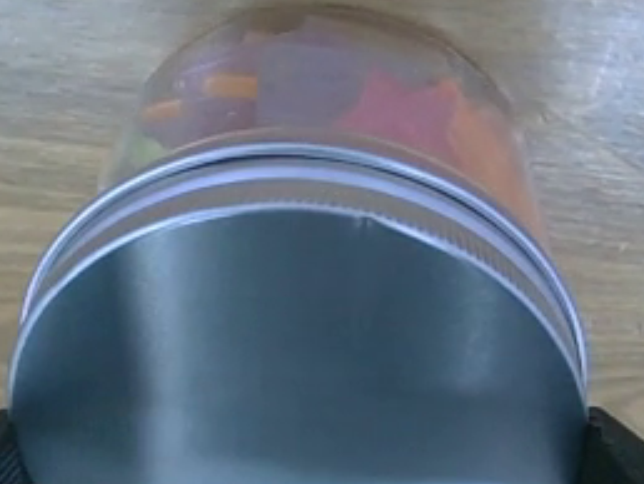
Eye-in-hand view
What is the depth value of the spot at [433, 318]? The camera is 125 mm from the spot at [433, 318].
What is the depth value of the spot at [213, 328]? The camera is 126 mm from the spot at [213, 328].
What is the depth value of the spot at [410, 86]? The camera is 150 mm from the spot at [410, 86].
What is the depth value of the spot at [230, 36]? The camera is 166 mm from the spot at [230, 36].
